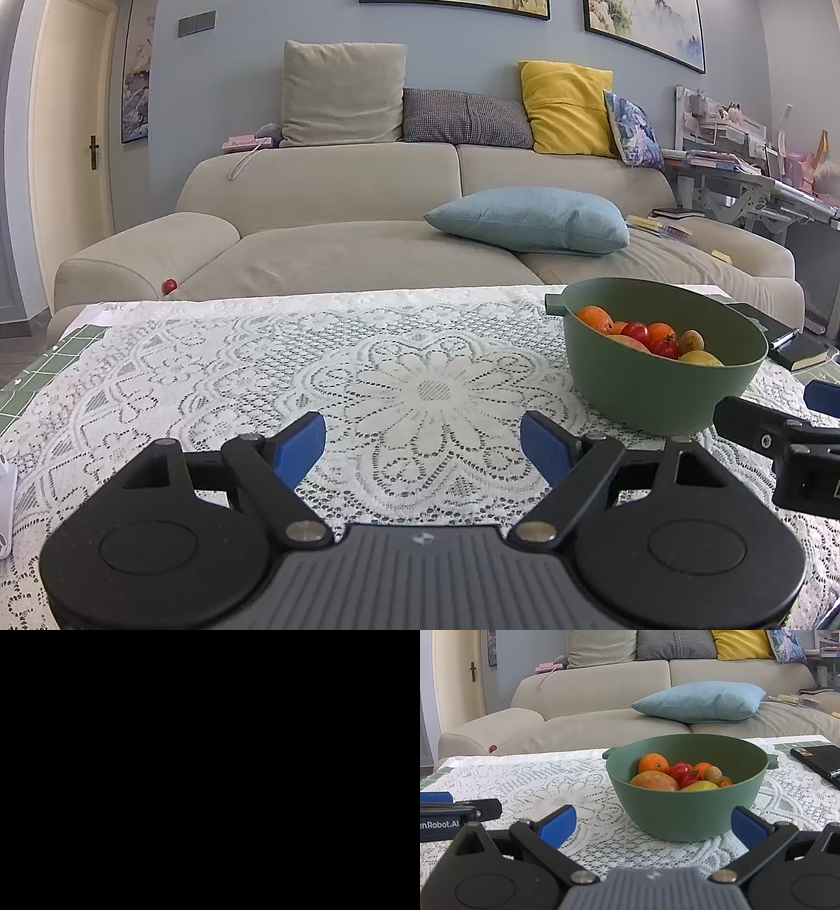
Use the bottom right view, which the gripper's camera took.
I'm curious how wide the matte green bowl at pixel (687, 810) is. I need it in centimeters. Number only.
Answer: 15.5
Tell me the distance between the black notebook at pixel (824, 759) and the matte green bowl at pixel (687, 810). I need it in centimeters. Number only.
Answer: 38.1
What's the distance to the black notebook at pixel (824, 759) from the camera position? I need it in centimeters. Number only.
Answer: 41.0
